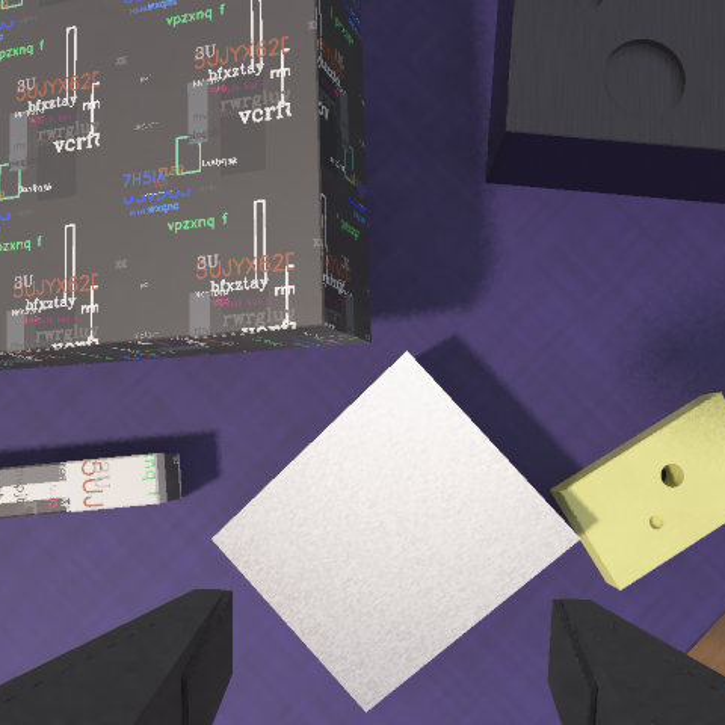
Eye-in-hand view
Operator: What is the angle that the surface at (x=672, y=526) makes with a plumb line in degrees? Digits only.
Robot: 90
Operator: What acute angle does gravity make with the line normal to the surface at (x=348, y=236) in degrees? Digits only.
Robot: 72
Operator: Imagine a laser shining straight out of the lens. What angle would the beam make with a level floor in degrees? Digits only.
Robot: 84
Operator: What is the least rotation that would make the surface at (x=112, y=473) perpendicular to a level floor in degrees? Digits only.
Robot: 90
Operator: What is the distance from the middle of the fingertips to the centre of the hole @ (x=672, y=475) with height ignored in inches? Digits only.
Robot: 4
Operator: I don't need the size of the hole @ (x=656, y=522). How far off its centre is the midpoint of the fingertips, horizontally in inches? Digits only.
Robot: 4
